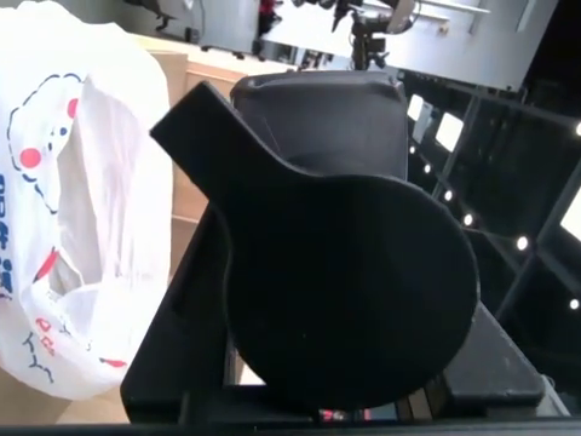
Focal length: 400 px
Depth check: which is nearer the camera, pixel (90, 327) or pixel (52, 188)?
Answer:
Comparing how far pixel (90, 327) and pixel (52, 188) are from the camera, the nearer is pixel (52, 188).
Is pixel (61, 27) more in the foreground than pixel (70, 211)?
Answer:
Yep.
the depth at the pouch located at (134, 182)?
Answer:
The scene depth at the pouch located at (134, 182) is 41.9 centimeters.
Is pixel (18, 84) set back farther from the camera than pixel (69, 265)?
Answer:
Nope.
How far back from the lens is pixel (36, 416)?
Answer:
Relative to the camera, pixel (36, 416) sits at a depth of 46.8 centimeters.
